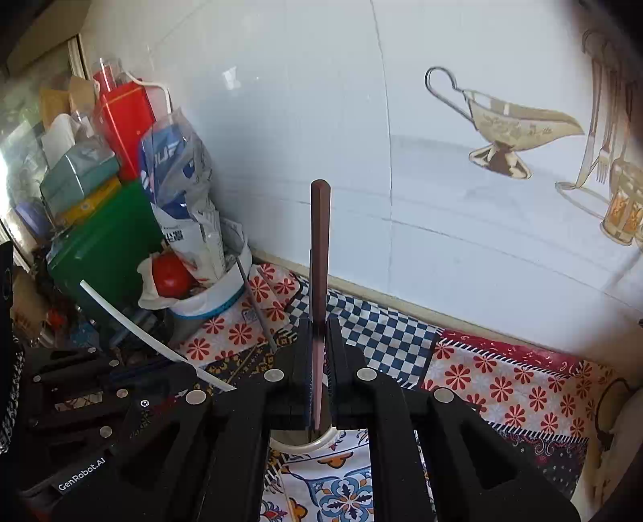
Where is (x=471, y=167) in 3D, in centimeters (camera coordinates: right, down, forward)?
(12.9, -8.0, 16.3)

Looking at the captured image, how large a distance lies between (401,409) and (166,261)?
388 millimetres

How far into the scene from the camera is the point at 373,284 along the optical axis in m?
0.344

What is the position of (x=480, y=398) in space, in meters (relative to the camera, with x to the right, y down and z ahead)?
(0.221, 0.178, 0.239)

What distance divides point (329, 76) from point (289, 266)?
0.996 ft

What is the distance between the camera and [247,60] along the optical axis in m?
0.189

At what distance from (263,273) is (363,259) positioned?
181 millimetres

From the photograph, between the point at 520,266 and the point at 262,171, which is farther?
the point at 262,171

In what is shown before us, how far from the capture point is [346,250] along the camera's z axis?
1.069ft

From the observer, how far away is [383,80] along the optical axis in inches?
5.97

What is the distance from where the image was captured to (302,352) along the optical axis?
0.091m

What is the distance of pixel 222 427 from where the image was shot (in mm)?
61

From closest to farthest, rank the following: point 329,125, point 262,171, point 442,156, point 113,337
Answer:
point 442,156 → point 329,125 → point 262,171 → point 113,337

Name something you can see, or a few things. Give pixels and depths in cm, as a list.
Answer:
- long brown chopstick (320, 249): 9.8 cm

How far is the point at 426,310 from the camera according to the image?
0.309 meters

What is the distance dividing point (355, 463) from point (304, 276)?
0.942 feet

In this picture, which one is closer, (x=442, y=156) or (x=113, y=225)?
(x=442, y=156)

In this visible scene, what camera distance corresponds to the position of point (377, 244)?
28.7 centimetres
